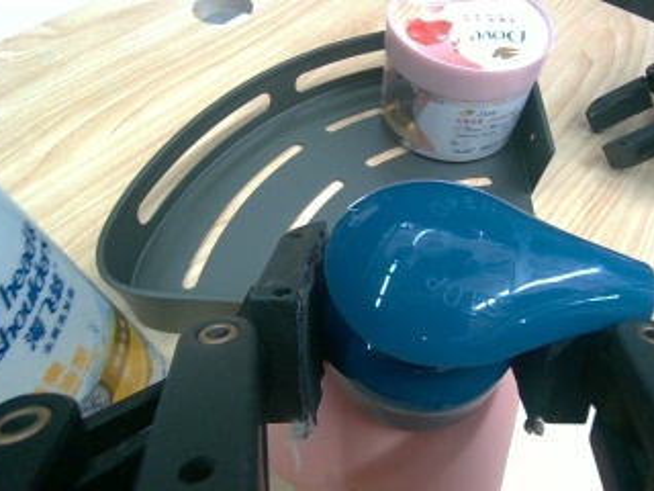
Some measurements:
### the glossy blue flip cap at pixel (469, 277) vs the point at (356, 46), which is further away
The point at (356, 46)

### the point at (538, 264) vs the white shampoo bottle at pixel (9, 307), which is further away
The white shampoo bottle at pixel (9, 307)

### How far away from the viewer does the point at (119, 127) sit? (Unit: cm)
30.5 cm

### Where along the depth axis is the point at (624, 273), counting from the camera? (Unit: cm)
7.3 cm

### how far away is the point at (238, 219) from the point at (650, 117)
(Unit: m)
0.305 m

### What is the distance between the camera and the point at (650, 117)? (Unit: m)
0.306 m

